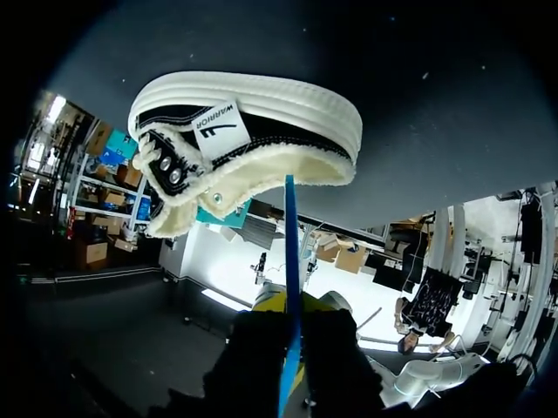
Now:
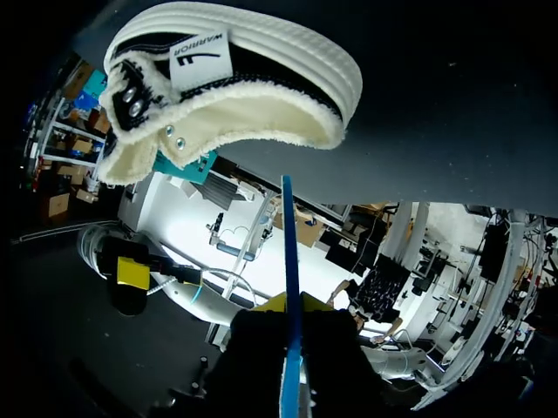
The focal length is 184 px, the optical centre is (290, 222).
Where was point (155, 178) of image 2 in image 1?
[194, 226]
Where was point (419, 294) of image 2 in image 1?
[470, 298]
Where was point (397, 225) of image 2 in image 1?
[438, 233]
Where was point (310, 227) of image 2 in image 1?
[354, 254]
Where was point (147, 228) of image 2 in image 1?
[191, 273]
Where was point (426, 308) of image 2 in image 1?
[479, 310]
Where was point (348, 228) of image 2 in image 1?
[390, 247]
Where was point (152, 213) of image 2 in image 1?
[194, 259]
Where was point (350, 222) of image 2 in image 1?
[392, 241]
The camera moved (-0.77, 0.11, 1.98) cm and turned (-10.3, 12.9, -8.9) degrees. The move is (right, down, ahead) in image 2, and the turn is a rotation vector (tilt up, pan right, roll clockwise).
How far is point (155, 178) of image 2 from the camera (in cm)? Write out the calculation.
In image 1: (194, 226)
Lens distortion: too large to triangulate
Depth ≈ 284.0 cm
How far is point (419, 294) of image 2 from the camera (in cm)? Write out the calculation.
In image 1: (470, 298)
Lens distortion: too large to triangulate
Depth ≈ 285.3 cm
